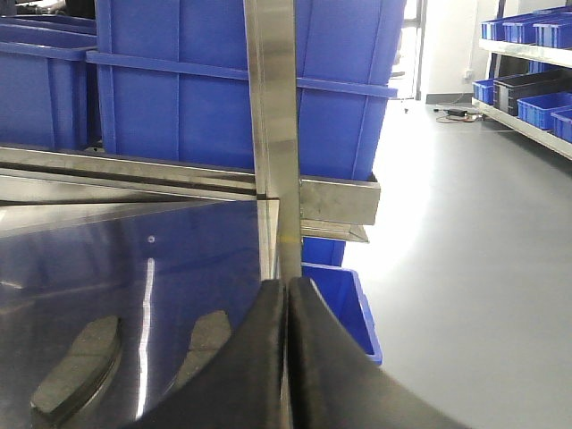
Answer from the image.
nearest to cam (the smaller blue bin at pixel 349,309|the stainless-steel upright post at pixel 273,134)	the stainless-steel upright post
distance from point 547,365 to the stainless-steel upright post at pixel 273,134	154.3 centimeters
nearest pick (point 137,267, point 550,312)	point 137,267
point 42,327 distance to camera	38.6 centimeters
point 260,71 or point 534,335 farther away	point 534,335
